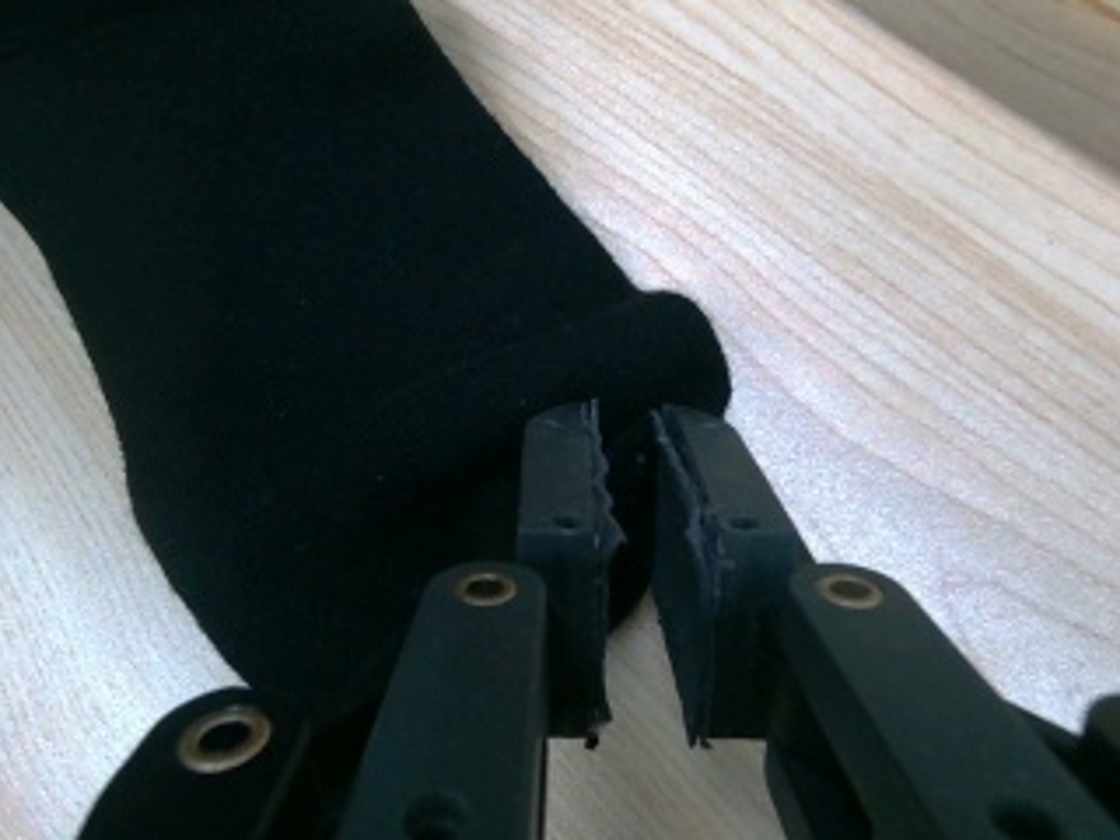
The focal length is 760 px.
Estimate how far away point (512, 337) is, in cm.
10.3
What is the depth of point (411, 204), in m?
0.119
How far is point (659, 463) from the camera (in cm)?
9.0
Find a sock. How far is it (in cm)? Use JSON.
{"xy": [344, 292], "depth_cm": 11.4}
